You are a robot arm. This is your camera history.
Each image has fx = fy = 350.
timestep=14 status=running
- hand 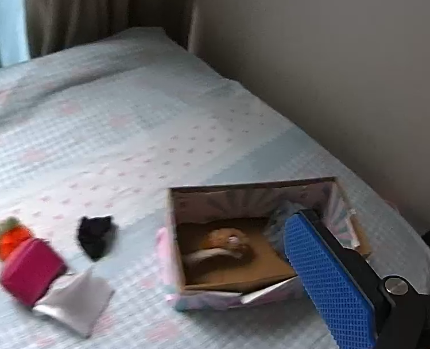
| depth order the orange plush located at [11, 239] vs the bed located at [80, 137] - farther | the bed |
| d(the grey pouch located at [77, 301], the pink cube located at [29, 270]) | 3.4 inches |
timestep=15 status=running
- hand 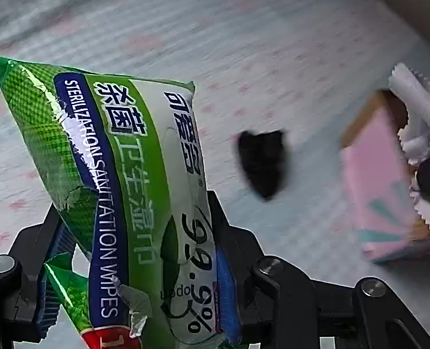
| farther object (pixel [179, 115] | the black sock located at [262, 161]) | the black sock located at [262, 161] |
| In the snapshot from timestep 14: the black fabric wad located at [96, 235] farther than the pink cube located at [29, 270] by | 3.7 inches |
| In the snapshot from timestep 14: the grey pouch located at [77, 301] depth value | 18.7 inches |
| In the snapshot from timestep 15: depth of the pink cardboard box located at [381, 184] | 14.4 inches |
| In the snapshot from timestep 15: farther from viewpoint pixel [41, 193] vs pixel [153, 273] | pixel [41, 193] |
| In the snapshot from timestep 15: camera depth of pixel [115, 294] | 2.7 inches |
